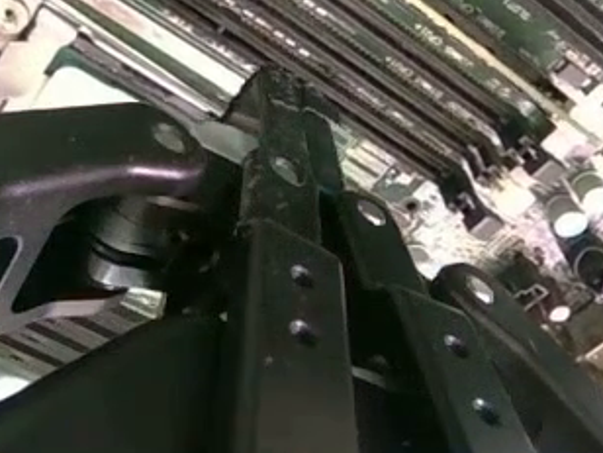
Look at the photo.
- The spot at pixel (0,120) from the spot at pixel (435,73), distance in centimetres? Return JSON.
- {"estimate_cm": 11.9}
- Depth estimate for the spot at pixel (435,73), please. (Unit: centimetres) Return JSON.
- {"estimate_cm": 18.5}
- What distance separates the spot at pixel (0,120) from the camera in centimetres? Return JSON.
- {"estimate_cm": 9.1}
